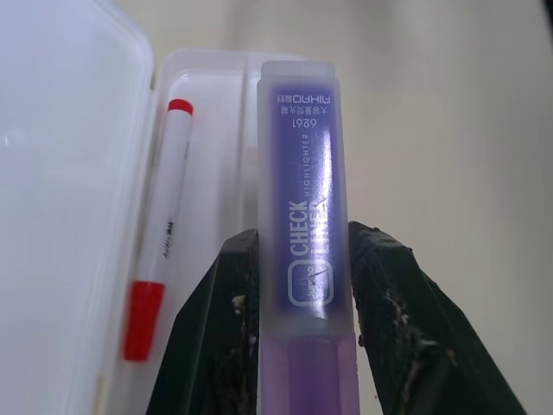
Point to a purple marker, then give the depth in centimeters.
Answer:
x=301, y=225, 9.1 centimetres
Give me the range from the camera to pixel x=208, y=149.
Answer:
18.6 centimetres.
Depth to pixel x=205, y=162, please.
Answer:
18.3 centimetres.
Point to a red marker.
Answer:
x=162, y=225
